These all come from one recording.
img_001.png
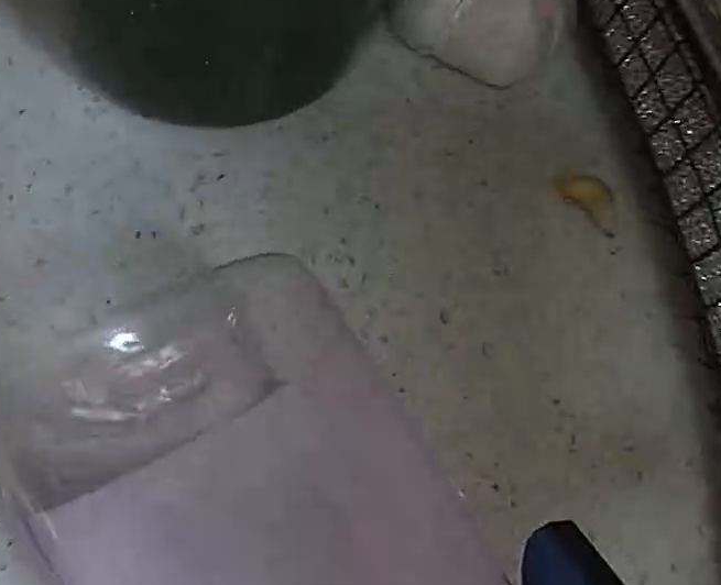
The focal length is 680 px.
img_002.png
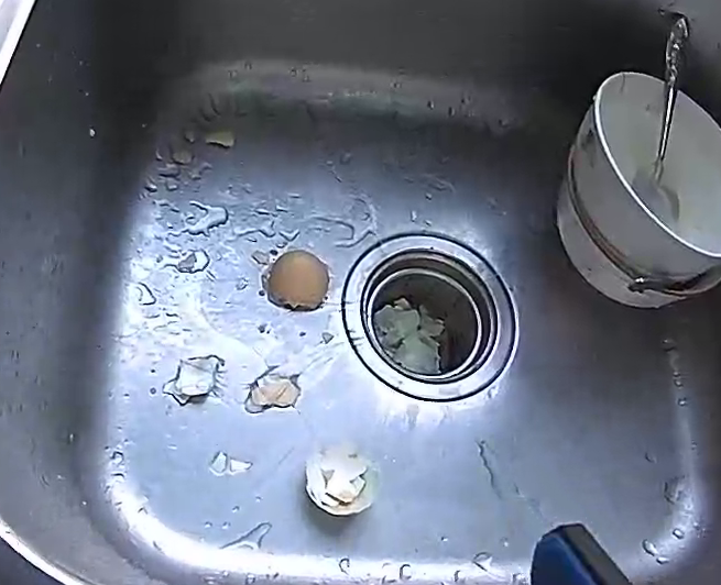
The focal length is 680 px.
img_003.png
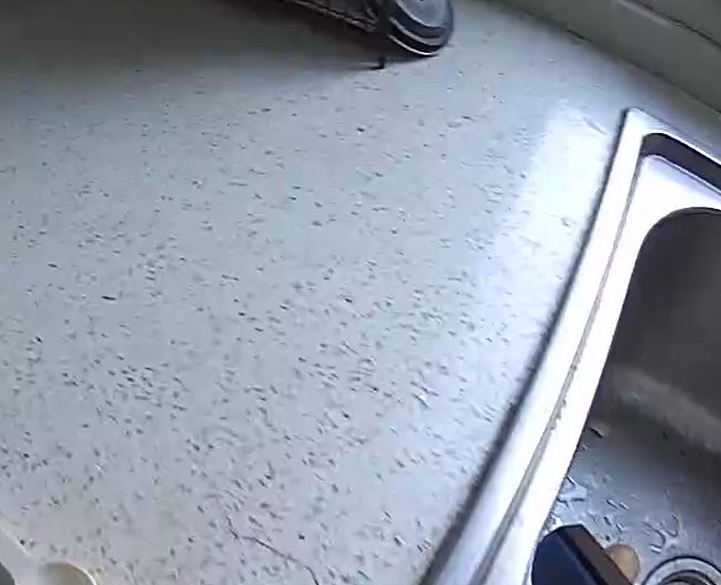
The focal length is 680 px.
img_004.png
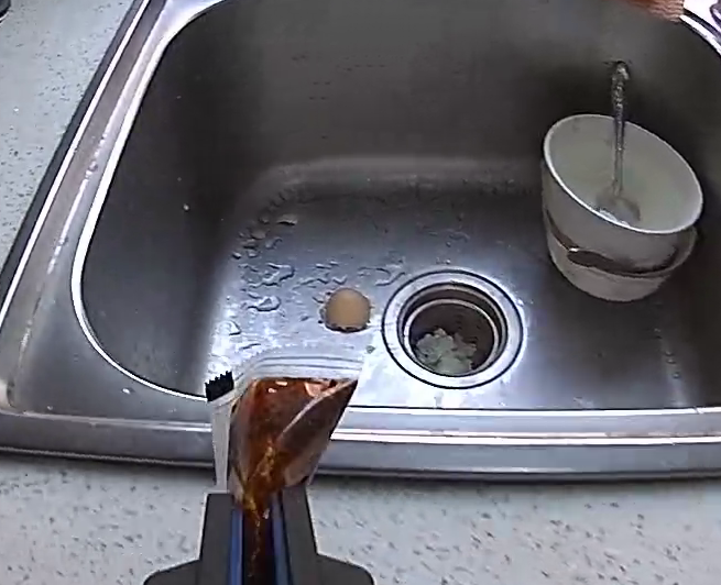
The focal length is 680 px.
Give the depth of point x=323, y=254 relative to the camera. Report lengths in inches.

21.4

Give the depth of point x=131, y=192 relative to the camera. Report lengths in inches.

14.4

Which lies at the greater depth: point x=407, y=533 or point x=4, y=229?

point x=4, y=229

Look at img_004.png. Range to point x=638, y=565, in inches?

8.0

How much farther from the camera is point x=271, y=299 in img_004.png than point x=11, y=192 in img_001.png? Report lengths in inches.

13.7

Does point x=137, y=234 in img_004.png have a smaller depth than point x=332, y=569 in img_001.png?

no

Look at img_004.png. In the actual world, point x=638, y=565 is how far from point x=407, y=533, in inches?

3.2

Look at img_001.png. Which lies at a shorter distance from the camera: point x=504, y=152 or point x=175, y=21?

point x=175, y=21

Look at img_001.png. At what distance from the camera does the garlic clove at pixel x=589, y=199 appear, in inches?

8.4

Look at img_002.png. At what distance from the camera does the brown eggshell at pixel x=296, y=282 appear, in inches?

14.9

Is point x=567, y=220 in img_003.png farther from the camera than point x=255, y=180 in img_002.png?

no

